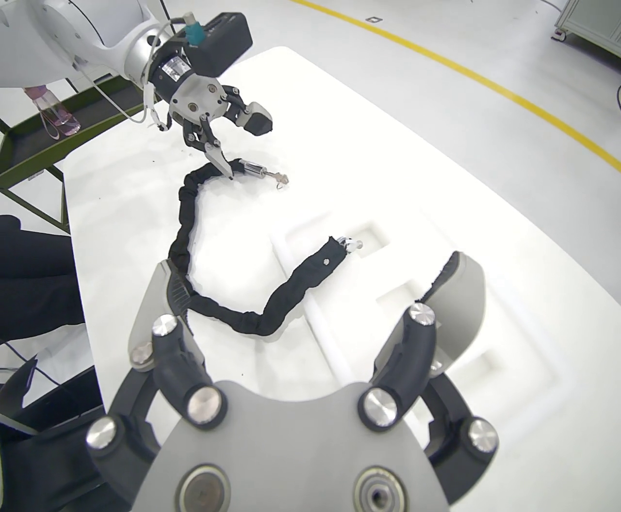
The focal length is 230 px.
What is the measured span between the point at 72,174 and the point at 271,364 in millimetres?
580

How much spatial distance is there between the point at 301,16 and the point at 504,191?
267.5 centimetres

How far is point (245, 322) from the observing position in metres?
0.284

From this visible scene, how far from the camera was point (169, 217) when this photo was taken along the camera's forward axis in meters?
0.389

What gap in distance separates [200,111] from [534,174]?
1.518 meters

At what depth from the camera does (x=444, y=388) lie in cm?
7.8

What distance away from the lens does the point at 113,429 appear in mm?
63

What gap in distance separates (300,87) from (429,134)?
1.108m

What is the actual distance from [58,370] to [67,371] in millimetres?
28

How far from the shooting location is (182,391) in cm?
6.5

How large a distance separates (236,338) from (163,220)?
237 mm

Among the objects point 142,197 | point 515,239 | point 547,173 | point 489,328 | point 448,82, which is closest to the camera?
point 489,328

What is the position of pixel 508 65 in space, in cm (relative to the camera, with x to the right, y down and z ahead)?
(150.1, -132.4, 147.8)

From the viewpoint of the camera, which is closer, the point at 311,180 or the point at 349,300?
the point at 349,300

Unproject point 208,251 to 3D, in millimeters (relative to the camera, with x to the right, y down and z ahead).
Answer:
(-138, 3, 351)

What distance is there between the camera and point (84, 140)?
77.0 centimetres

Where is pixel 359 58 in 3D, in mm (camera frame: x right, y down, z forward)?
(467, -1495, 1736)

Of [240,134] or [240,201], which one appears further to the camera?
[240,134]

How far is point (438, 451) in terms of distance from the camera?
6.6cm

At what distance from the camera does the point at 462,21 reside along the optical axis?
184.4cm

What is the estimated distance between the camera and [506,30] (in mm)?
1710

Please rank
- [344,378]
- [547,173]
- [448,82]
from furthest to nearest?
[448,82] → [547,173] → [344,378]

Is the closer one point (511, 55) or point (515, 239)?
point (515, 239)
